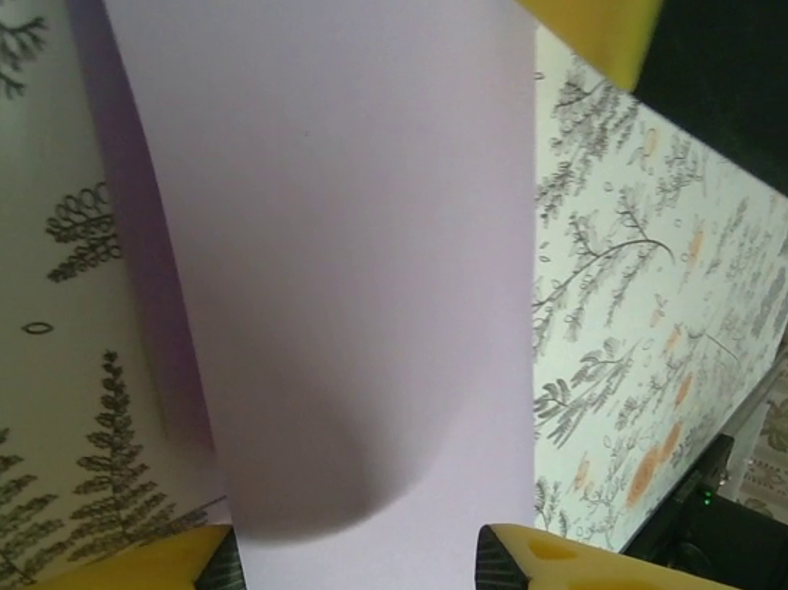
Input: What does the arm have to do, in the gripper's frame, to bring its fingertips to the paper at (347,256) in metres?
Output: Left: 0.003 meters; up: 0.041 meters; forward: 0.029 meters.
